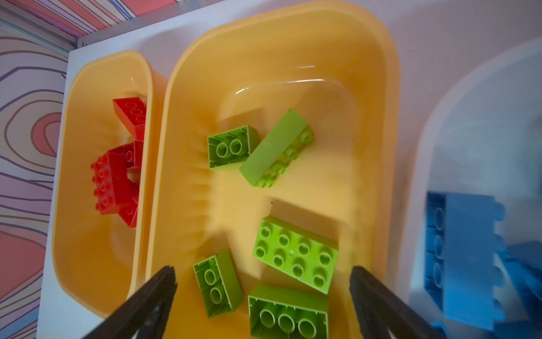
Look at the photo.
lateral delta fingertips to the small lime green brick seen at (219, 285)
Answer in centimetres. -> 3.8cm left
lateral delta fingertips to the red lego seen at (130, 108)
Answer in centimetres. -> 16.2cm left
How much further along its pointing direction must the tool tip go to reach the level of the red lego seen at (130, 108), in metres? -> 0.188m
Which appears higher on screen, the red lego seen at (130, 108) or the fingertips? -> the red lego seen at (130, 108)
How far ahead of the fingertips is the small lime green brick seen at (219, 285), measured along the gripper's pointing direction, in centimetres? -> 5.4cm
